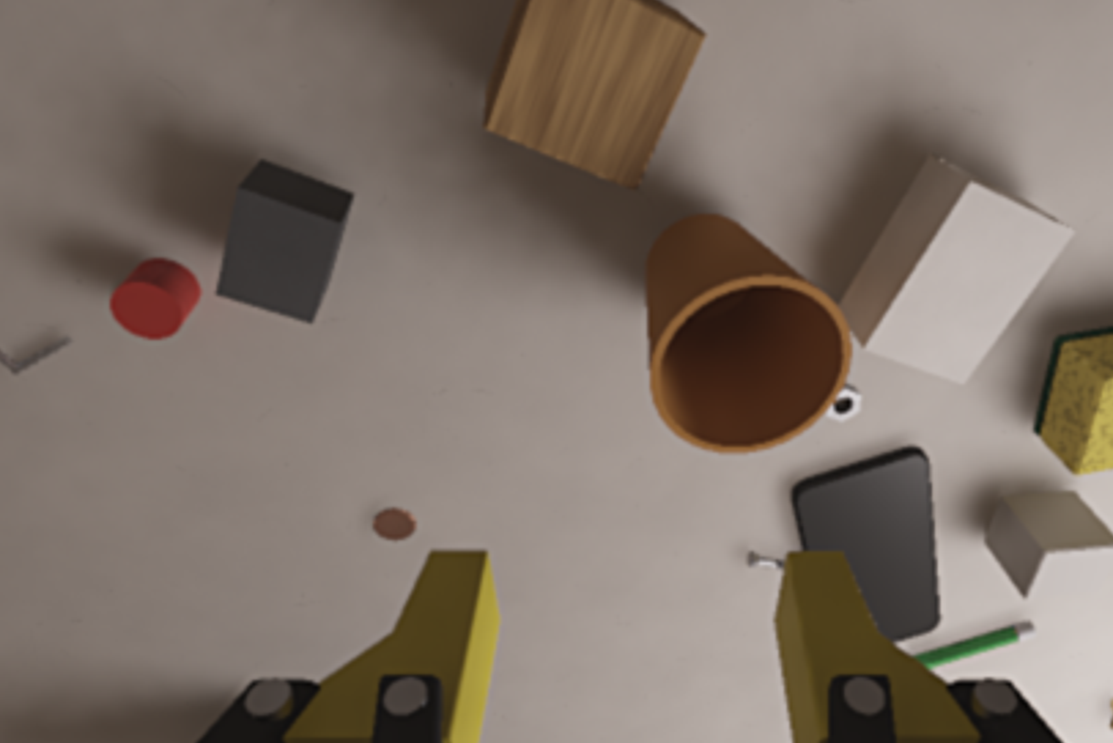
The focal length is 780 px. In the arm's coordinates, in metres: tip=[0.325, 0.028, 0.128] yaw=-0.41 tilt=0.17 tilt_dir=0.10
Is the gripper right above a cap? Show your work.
Cap: pixel (154, 300)
Where the gripper would land: (556, 147)
Error right in the picture ≈ -0.144 m
Error up in the picture ≈ -0.045 m
Picture right, in the arm's axes = (cos(yaw), sin(yaw)) = (cos(-0.41), sin(-0.41)) = (0.917, -0.399)
Picture up, in the arm's axes = (-sin(yaw), cos(yaw)) = (0.399, 0.917)
Move = error right × picture right + error up × picture up = -0.144 × (0.917, -0.399) + (-0.045) × (0.399, 0.917) = (-0.150, 0.016) m
Goal = tip + move = (0.325, 0.028) + (-0.150, 0.016) = (0.175, 0.044) m
Length of the move = √((-0.150)² + 0.016²) = 0.151 m
Lined up (within 0.02 m)? 0.151 ≥ 0.02, so no
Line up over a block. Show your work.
Block: pixel (588, 67)
Where the gripper would land: (556, 147)
Error right in the picture ≈ 0.009 m
Error up in the picture ≈ 0.038 m
Picture right, in the arm's axes = (cos(yaw), sin(yaw)) = (cos(-0.41), sin(-0.41)) = (0.917, -0.399)
Picture up, in the arm's axes = (-sin(yaw), cos(yaw)) = (0.399, 0.917)
Move = error right × picture right + error up × picture up = 0.009 × (0.917, -0.399) + 0.038 × (0.399, 0.917) = (0.023, 0.031) m
Goal = tip + move = (0.325, 0.028) + (0.023, 0.031) = (0.348, 0.059) m
Length of the move = √(0.023² + 0.031²) = 0.039 m
Lined up before moving (within 0.02 m)? 0.039 ≥ 0.02, so no
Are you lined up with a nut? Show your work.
Nut: pixel (848, 404)
Where the gripper would land: (556, 147)
Error right in the picture ≈ 0.135 m
Error up in the picture ≈ -0.125 m
Picture right, in the arm's axes = (cos(yaw), sin(yaw)) = (cos(-0.41), sin(-0.41)) = (0.917, -0.399)
Picture up, in the arm's axes = (-sin(yaw), cos(yaw)) = (0.399, 0.917)
Move = error right × picture right + error up × picture up = 0.135 × (0.917, -0.399) + (-0.125) × (0.399, 0.917) = (0.074, -0.168) m
Goal = tip + move = (0.325, 0.028) + (0.074, -0.168) = (0.399, -0.140) m
Length of the move = √(0.074² + (-0.168)²) = 0.184 m
Lined up (within 0.02 m)? 0.184 ≥ 0.02, so no
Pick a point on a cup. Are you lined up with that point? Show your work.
Cup: pixel (738, 341)
Where the gripper would land: (556, 147)
Error right in the picture ≈ 0.070 m
Error up in the picture ≈ -0.073 m
Picture right, in the arm's axes = (cos(yaw), sin(yaw)) = (cos(-0.41), sin(-0.41)) = (0.917, -0.399)
Picture up, in the arm's axes = (-sin(yaw), cos(yaw)) = (0.399, 0.917)
Move = error right × picture right + error up × picture up = 0.070 × (0.917, -0.399) + (-0.073) × (0.399, 0.917) = (0.035, -0.095) m
Goal = tip + move = (0.325, 0.028) + (0.035, -0.095) = (0.360, -0.067) m
Length of the move = √(0.035² + (-0.095)²) = 0.101 m
Lined up (within 0.02 m)? 0.101 ≥ 0.02, so no
